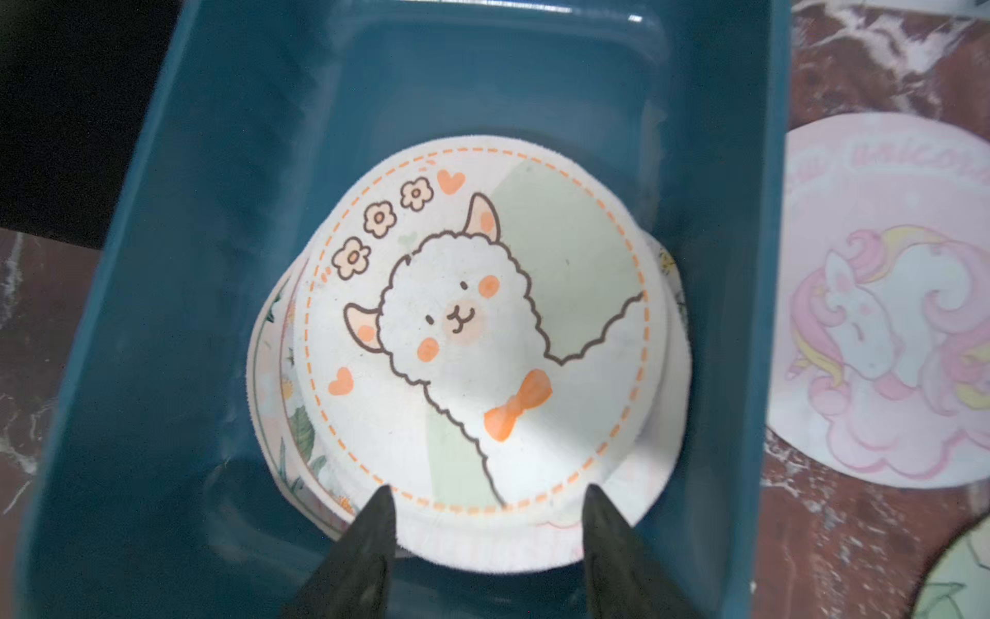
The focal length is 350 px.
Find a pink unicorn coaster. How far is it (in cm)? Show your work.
Location: (881, 334)
Endpoints: (879, 113), (879, 482)
Apparent size = 482 - 113 = 369 px
Physical size ≈ 18.1 cm
Distance from the camera = focal length · physical size / apparent size = 350 · 18.1 / 369 = 17.2 cm
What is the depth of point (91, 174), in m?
0.190
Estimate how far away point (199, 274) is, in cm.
17.2
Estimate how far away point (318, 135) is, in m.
0.216
